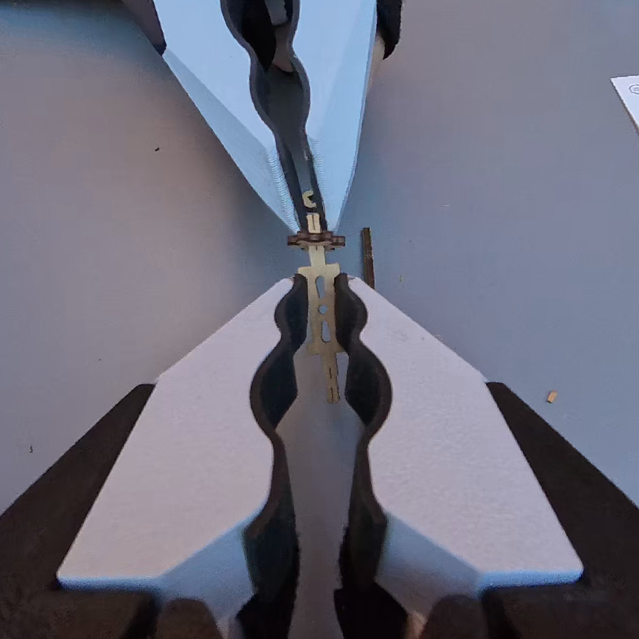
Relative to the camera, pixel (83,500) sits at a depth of 0.074 m.
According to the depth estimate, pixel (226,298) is 0.194 m from the camera.
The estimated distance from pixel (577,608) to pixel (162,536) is 0.051 m.
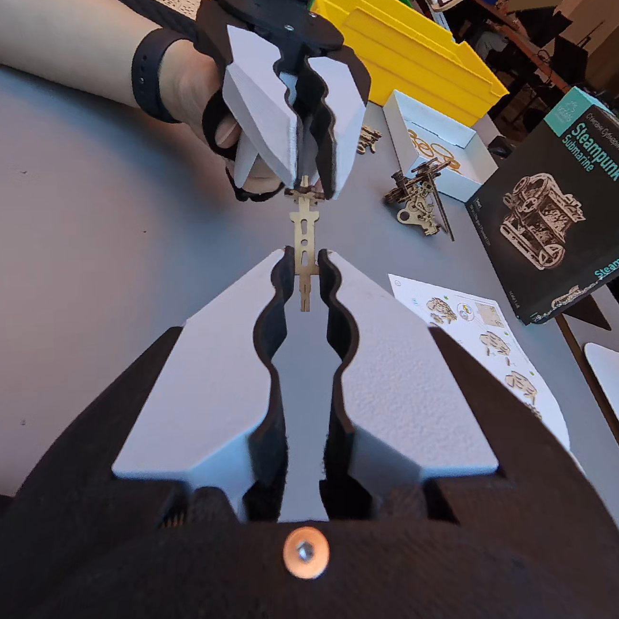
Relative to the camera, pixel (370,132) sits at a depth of 0.481 m.
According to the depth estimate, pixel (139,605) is 0.048 m from the camera.
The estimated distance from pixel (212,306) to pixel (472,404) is 0.067 m.
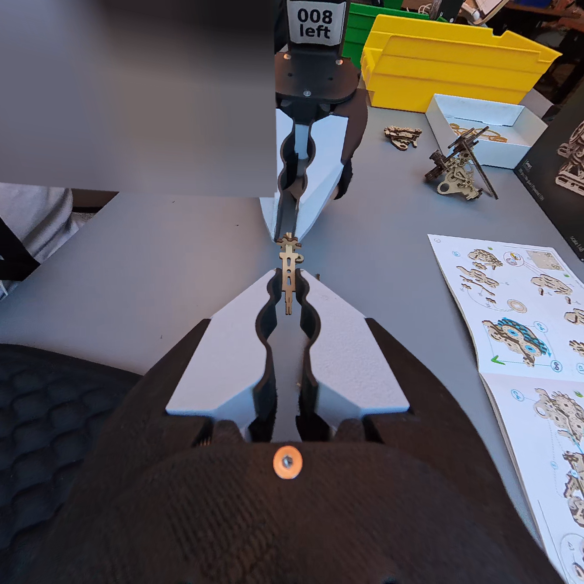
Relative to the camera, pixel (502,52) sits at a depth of 0.400 m.
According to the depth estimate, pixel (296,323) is 0.195 m from the camera.
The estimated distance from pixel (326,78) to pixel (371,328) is 0.198 m.
